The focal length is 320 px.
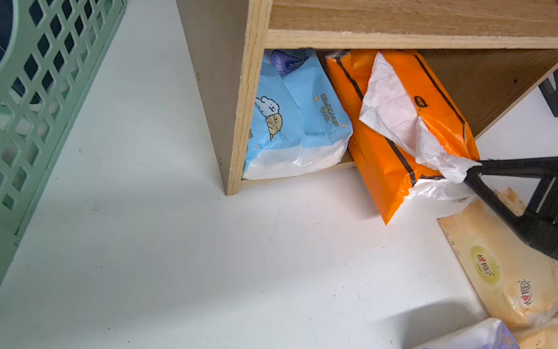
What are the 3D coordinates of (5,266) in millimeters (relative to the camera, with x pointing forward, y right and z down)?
(258, -189, 62)

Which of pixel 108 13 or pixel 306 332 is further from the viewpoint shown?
pixel 108 13

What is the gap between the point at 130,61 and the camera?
36.9 cm

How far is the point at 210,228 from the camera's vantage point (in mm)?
300

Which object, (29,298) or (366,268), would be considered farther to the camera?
(366,268)

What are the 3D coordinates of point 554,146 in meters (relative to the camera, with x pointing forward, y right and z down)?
(0.461, 0.446, -0.044)

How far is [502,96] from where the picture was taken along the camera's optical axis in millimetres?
348

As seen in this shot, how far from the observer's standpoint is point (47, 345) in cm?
24.2

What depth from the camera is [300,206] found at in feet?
1.07

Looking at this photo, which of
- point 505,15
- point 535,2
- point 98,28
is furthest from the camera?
point 98,28

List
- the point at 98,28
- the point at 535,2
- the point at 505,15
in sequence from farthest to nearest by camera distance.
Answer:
1. the point at 98,28
2. the point at 535,2
3. the point at 505,15

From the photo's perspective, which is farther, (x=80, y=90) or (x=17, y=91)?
(x=80, y=90)

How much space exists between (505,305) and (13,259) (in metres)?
0.41

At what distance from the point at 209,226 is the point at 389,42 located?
0.671 ft

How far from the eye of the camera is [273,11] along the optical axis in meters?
0.18

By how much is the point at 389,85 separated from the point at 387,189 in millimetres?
89

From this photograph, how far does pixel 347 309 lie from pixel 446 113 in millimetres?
193

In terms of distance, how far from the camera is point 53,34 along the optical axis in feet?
0.93

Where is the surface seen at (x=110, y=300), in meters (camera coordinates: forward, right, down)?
(0.261, -0.124, 0.090)

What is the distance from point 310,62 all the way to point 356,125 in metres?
0.08

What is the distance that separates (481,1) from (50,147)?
367 mm

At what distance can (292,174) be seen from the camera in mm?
298

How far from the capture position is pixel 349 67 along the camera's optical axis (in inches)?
12.40
